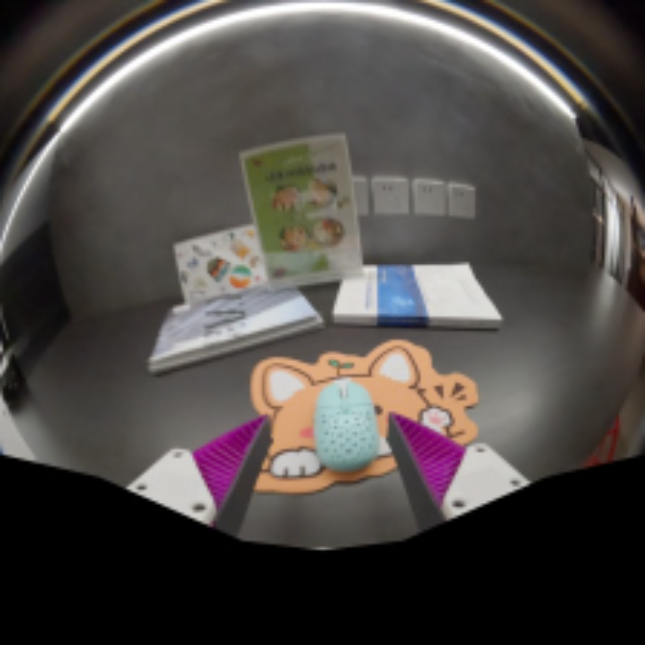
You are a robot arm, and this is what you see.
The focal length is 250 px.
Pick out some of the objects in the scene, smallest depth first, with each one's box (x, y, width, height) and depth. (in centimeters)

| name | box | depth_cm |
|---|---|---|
| mint green computer mouse | [314, 380, 66, 92] | 19.6 |
| orange cat mouse pad | [251, 340, 227, 152] | 29.5 |
| blue and white book | [147, 285, 175, 89] | 41.5 |
| blue and white book | [334, 265, 170, 63] | 44.9 |
| white wall socket | [354, 176, 15, 40] | 51.4 |
| white wall socket | [412, 179, 34, 37] | 52.1 |
| white wall socket | [371, 176, 38, 40] | 52.4 |
| white wall socket | [449, 184, 26, 35] | 52.5 |
| white patterned card | [176, 225, 89, 77] | 54.7 |

